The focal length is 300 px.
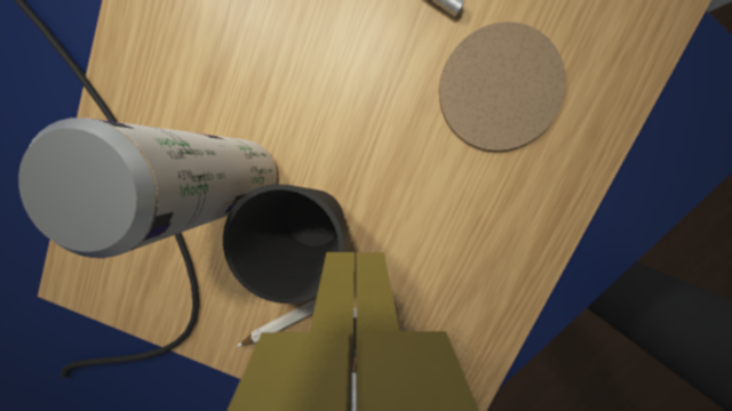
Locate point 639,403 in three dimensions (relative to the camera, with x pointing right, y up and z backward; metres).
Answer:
(1.007, -0.730, -1.103)

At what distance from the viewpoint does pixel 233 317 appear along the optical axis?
0.261 m

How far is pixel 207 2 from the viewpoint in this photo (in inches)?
8.76

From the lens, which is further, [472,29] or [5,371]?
[5,371]

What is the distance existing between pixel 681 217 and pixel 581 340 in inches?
44.02

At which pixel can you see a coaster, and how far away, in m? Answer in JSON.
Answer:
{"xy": [502, 86], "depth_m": 0.215}

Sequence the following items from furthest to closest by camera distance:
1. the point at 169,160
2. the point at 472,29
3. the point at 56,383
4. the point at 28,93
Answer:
1. the point at 56,383
2. the point at 28,93
3. the point at 472,29
4. the point at 169,160

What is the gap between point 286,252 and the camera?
0.220 meters

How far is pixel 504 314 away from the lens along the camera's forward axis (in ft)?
0.803

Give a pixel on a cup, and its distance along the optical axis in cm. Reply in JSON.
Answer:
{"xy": [283, 241], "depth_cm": 22.6}

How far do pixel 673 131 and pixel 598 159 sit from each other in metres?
0.054

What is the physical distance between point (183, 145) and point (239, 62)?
123 millimetres

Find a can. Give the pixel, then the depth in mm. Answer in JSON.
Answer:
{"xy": [133, 183], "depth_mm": 107}

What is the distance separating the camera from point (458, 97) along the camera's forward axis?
0.218 metres

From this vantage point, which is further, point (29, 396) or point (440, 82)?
point (29, 396)

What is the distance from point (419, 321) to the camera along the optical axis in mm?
251

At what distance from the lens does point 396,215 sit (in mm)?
238

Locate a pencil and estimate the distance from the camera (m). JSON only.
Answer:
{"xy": [281, 322], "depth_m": 0.248}

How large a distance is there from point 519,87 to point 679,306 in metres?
0.283

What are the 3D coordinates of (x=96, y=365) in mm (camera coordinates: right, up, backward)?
(-251, -150, -280)

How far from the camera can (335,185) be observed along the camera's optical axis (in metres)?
0.237
